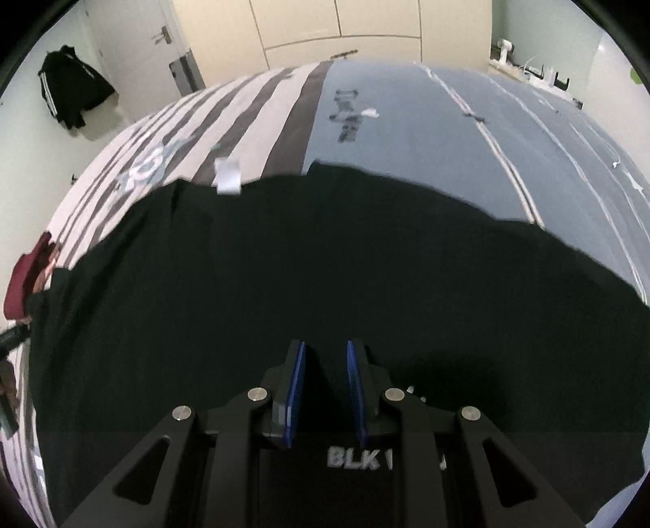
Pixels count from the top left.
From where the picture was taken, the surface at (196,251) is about 6.7in away.
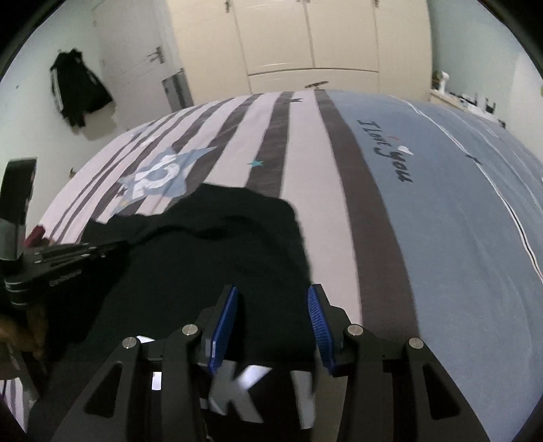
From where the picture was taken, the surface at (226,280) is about 5.4in away.
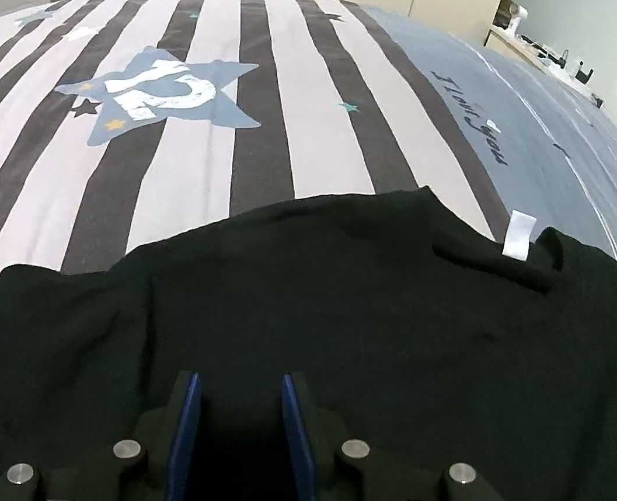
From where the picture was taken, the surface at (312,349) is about 6.5in away.
